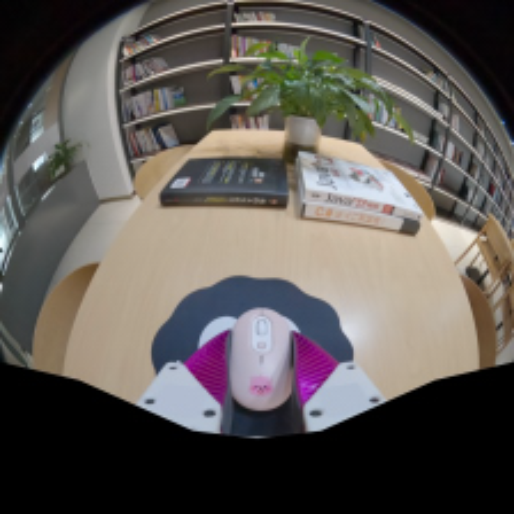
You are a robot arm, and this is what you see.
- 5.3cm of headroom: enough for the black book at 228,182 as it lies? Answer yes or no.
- yes
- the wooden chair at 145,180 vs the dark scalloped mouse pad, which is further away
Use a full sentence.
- Comparing how far the wooden chair at 145,180 and the dark scalloped mouse pad are from the camera, the farther is the wooden chair.
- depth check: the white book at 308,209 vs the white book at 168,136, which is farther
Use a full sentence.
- Seen from the camera, of the white book at 308,209 and the white book at 168,136 the further one is the white book at 168,136.
